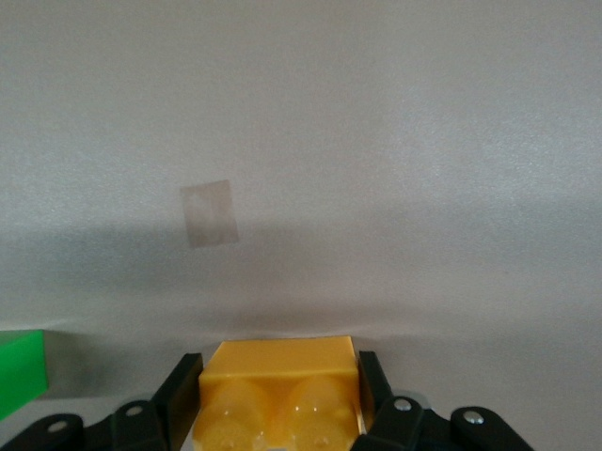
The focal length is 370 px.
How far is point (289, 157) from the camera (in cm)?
17.0
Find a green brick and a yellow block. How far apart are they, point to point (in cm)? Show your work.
Green brick: at (23, 381), depth ≈ 16.4 cm
Yellow block: at (275, 394), depth ≈ 13.8 cm
Offset in the image plane ≈ 11.6 cm
Depth offset = 16.4 - 13.8 = 2.6 cm
Straight-line distance = √(offset in the image plane² + depth offset²) = √(11.6² + 2.6²) = 11.9 cm
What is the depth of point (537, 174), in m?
0.169
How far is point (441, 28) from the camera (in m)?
0.166
